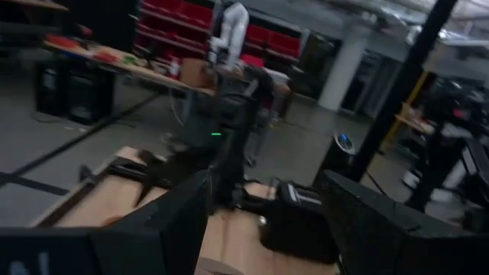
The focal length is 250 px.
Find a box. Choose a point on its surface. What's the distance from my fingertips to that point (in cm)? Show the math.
Where the fingertips would meet: pixel (269, 183), depth: about 11.0 cm
Box: pixel (195, 77), depth: about 276.2 cm
Forward = object depth - fingertip depth = 276.2 - 11.0 = 265.2 cm
Right of the fingertips: about -57.2 cm
Down from the fingertips: about -71.7 cm
Total distance = sqrt(forward^2 + right^2 + down^2) = sqrt(265.2^2 + (-57.2)^2 + (-71.7)^2) = 280.6 cm
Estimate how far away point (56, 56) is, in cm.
285.9
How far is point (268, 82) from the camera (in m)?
0.677
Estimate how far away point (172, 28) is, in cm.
454.9
